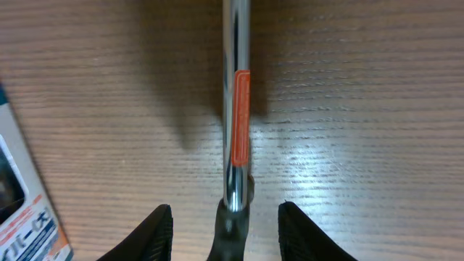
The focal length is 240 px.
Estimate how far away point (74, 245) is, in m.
0.171
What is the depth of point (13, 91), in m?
0.119
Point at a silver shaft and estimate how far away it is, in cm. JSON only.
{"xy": [233, 14], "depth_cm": 7.5}
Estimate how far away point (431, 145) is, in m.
0.114
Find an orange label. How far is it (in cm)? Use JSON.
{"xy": [241, 131], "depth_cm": 8.5}
